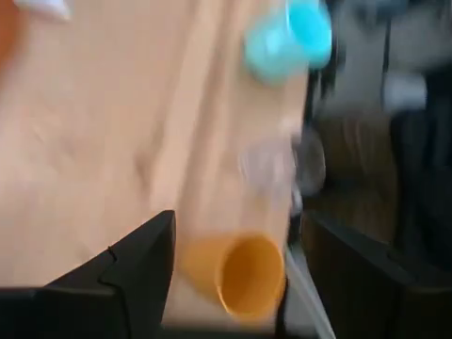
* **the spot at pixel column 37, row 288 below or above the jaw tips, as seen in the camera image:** Below
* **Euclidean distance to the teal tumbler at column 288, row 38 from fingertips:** 31.6 centimeters
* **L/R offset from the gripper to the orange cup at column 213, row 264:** Left by 1.0 centimeters
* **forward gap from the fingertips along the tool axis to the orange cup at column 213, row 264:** 13.0 centimeters
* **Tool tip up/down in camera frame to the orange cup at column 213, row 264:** Down
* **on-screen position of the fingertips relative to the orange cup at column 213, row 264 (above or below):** Above
